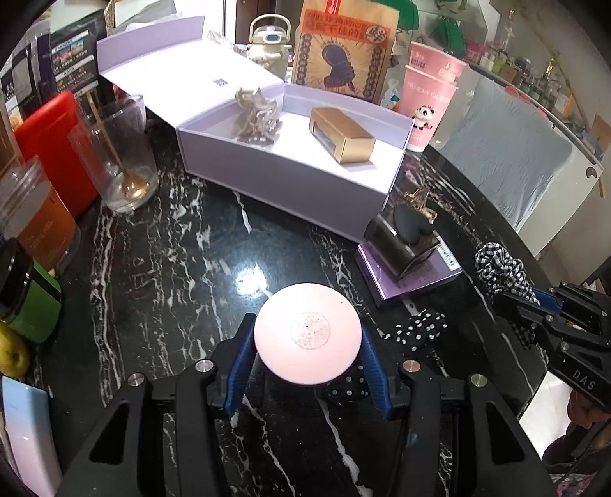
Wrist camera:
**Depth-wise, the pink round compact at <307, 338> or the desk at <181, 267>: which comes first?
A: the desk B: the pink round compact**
B

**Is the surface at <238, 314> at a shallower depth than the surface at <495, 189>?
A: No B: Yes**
B

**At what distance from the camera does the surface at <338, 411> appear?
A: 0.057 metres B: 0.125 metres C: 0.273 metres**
B

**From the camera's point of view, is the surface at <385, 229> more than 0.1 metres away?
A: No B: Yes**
B

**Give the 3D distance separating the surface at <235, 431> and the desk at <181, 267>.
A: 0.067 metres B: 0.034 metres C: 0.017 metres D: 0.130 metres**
D

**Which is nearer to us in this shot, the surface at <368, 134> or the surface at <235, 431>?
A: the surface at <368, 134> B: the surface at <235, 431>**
B

